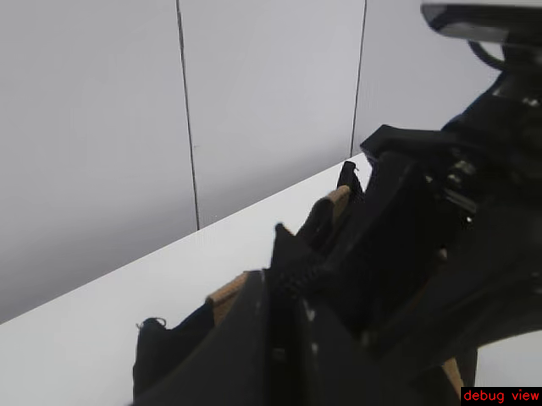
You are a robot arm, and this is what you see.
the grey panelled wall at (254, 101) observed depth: 25.8 inches
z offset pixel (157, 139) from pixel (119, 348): 6.9 inches
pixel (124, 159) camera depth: 20.8 inches
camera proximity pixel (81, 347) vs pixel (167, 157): Pixel (81, 347)
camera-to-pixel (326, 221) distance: 11.3 inches
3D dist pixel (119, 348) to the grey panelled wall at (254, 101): 16.2 inches
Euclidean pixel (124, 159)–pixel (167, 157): 2.4 inches
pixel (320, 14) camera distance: 27.4 inches
